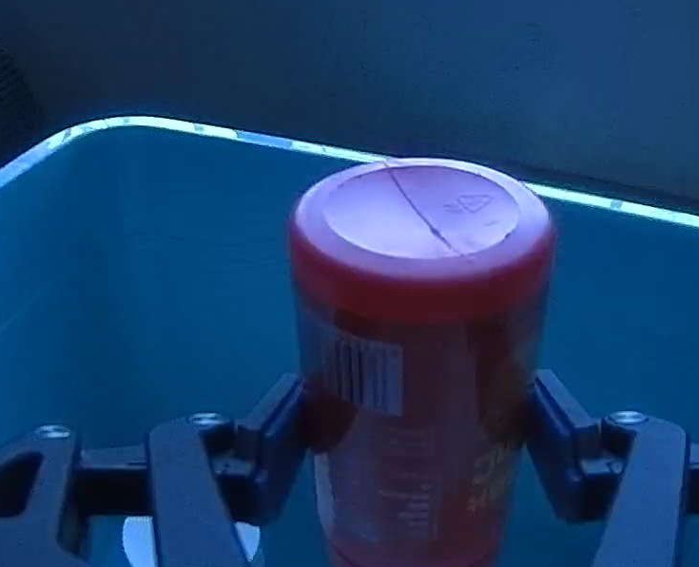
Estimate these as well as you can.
Point (x=580, y=189) and point (x=677, y=344): which of them is farther from the lens? -> Point (x=580, y=189).
Between point (x=135, y=177) and point (x=600, y=455), what's closest to the camera? -> Point (x=600, y=455).
Which one is more distant from the lens: point (x=247, y=510) or point (x=183, y=346)? -> Point (x=183, y=346).
How far is point (x=247, y=510) from point (x=580, y=189)? Roughly is fine. Write numbers in words. -> Sixty centimetres.
Looking at this photo, what's the depth of point (x=445, y=362)? Roughly is fine. Write numbers in words. -> Ten centimetres.
Can you estimate how far point (x=183, y=346) is from point (x=677, y=344)? Roughly is fine. Write numbers in words. -> Twenty-two centimetres.
Distance between point (x=135, y=177) and point (x=445, y=362) please
Roughly is fine. Write numbers in words. -> Twenty-three centimetres.
